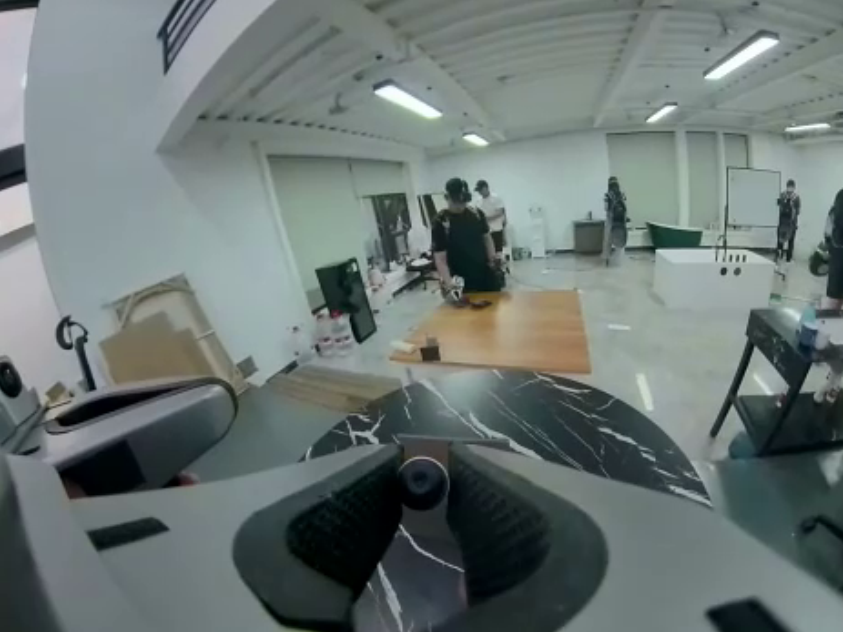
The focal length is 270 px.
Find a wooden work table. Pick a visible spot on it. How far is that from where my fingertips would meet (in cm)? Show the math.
Where the fingertips would meet: pixel (407, 437), depth ~ 10.7 cm
Wooden work table: pixel (525, 326), depth ~ 158.6 cm
Forward = object depth - fingertip depth = 158.6 - 10.7 = 147.9 cm
Right of the fingertips ~ 60.6 cm
Down from the fingertips ~ 5.8 cm
Total distance = sqrt(forward**2 + right**2 + down**2) = sqrt(147.9**2 + 60.6**2 + 5.8**2) = 159.9 cm
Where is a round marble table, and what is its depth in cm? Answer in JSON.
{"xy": [565, 408], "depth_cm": 58.4}
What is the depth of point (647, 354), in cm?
221.1
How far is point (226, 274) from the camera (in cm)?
259.7
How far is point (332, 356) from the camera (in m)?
3.449
